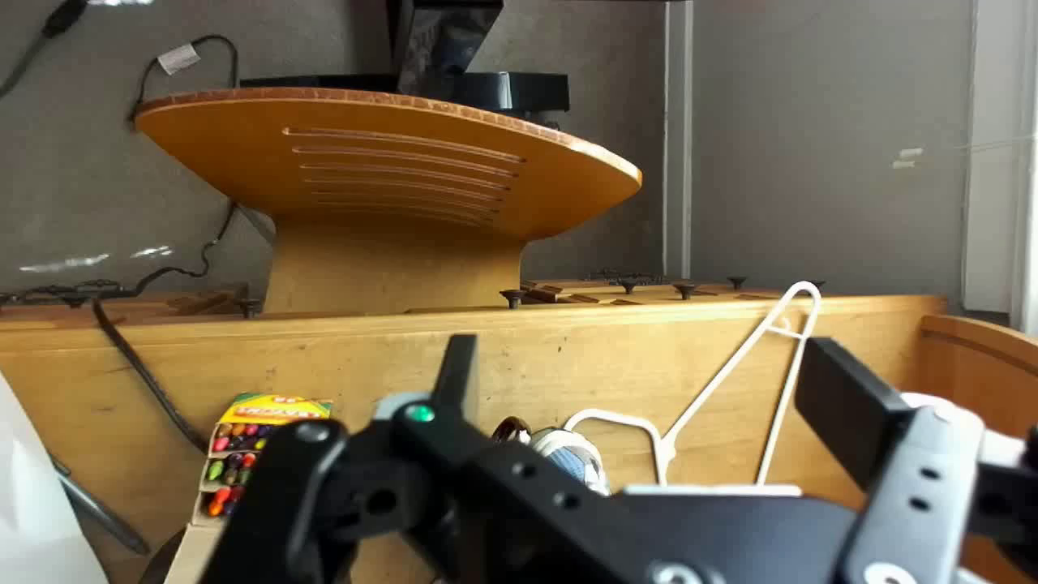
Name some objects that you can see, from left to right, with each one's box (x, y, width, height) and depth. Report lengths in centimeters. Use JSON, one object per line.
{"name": "white paper", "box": [0, 375, 107, 209], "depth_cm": 45.7}
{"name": "metal pen", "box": [51, 456, 99, 100], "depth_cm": 47.5}
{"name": "black cable", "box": [92, 298, 116, 155], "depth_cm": 49.1}
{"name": "wooden chair", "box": [136, 88, 505, 225], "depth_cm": 70.6}
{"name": "white paper", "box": [157, 43, 43, 32], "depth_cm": 113.5}
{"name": "crayon box", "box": [165, 393, 167, 191], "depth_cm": 41.7}

